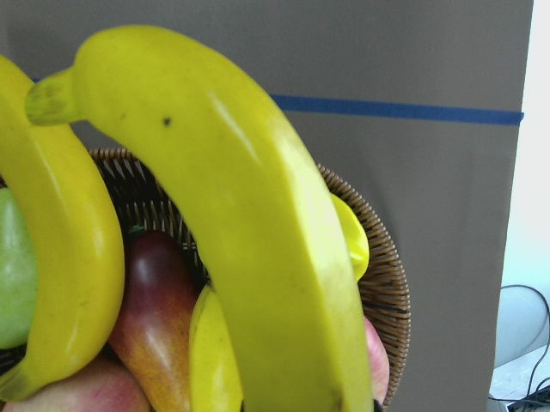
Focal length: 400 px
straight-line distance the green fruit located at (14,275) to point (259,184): 7.5 inches
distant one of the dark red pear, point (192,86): the dark red pear
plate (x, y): not found
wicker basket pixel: (381,275)
